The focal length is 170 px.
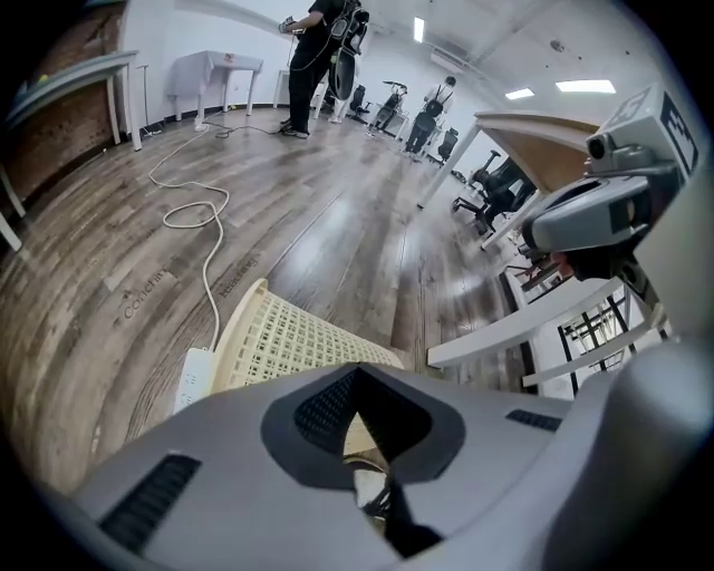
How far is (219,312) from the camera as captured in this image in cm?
33.2

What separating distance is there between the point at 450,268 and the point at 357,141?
7.723 feet

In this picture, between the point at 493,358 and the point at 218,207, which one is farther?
the point at 493,358

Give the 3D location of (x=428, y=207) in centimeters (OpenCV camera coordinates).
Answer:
(62.4, -61.7, 131.6)

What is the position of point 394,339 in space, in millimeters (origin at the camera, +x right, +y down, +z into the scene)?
(114, 183, 481)

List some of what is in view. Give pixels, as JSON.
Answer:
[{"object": "wastebasket", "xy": [285, 340]}, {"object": "white cable", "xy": [195, 213]}]

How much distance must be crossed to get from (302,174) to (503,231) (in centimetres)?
168.8

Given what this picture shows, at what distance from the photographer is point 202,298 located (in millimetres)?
330

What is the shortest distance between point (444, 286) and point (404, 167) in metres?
1.98

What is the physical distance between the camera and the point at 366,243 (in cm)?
68.4

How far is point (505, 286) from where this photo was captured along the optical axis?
3.463ft

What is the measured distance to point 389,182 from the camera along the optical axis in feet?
4.29

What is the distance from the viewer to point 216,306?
1.107 ft

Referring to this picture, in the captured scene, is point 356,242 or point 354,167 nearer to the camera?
point 356,242

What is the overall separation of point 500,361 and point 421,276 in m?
0.59

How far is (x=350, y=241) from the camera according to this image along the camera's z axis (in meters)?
0.66

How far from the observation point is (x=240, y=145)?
85.4 cm

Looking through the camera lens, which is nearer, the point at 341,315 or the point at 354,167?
the point at 341,315
